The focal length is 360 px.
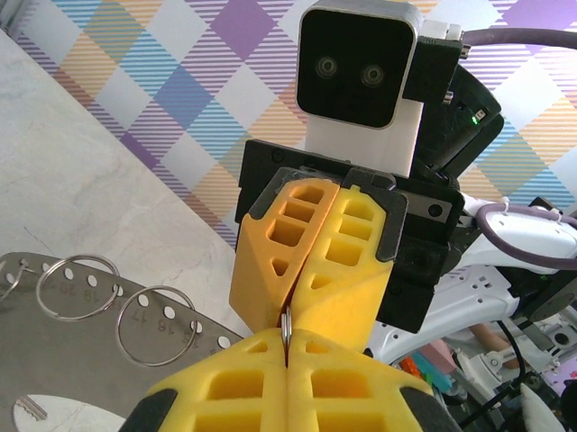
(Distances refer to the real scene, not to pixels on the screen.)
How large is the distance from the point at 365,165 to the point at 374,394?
0.116 meters

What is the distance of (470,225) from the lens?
0.979 ft

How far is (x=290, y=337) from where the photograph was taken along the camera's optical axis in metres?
0.084

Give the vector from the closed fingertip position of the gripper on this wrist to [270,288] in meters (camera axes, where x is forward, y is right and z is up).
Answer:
(0.003, -0.004, 0.016)

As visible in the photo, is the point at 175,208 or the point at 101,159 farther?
the point at 175,208

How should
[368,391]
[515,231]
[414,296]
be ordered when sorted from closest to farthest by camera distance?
[368,391]
[414,296]
[515,231]

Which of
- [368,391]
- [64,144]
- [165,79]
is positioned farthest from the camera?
[165,79]

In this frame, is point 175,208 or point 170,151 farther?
point 170,151

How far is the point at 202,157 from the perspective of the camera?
0.717m

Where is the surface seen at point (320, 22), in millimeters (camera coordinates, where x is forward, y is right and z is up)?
(129, 14, 71)

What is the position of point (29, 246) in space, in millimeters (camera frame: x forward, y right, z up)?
(365, -265, -30)

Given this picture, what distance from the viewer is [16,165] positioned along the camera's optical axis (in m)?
0.425

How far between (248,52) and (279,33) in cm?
6.4

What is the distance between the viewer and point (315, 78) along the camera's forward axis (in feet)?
0.468

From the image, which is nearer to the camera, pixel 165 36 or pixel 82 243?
pixel 82 243

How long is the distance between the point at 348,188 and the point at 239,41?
1.972 ft

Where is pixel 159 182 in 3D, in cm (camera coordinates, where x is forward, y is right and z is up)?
(64.5, -22.7, 6.4)

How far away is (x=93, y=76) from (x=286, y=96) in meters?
0.385

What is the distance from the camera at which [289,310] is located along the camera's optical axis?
9.1 cm

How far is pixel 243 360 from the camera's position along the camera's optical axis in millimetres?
74

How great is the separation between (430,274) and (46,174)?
48.2 centimetres

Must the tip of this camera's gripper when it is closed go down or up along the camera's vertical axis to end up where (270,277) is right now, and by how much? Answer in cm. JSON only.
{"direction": "up", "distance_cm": 1.8}

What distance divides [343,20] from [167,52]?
63.5 centimetres

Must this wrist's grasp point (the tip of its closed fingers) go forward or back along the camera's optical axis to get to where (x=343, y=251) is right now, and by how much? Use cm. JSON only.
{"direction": "forward", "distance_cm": 1.8}

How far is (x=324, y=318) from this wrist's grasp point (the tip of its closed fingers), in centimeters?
1.3

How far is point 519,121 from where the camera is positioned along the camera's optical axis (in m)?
0.622

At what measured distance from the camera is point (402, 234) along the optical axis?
0.530ft
